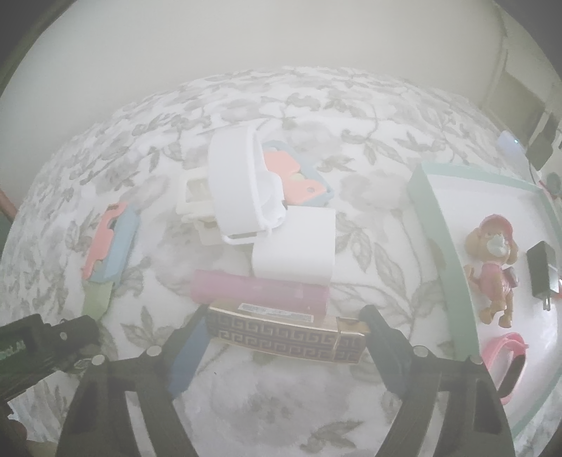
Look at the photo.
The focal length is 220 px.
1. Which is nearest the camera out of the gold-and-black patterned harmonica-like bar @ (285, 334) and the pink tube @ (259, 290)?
gold-and-black patterned harmonica-like bar
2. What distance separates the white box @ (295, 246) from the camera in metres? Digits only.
0.110
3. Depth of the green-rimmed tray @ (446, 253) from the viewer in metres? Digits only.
0.110
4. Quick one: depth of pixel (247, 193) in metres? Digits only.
0.083
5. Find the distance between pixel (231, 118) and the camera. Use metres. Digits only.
0.209
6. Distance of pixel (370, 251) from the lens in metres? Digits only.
0.136
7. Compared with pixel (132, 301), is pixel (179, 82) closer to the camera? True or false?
false
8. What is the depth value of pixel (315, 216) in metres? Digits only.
0.118
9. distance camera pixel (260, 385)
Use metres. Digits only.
0.102
